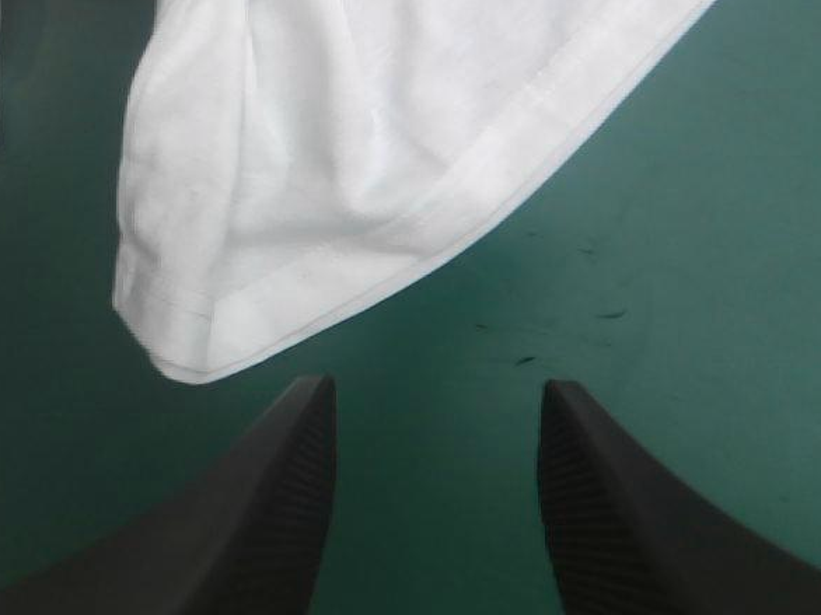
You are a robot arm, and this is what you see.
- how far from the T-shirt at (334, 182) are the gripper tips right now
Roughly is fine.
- Roughly 12 cm.
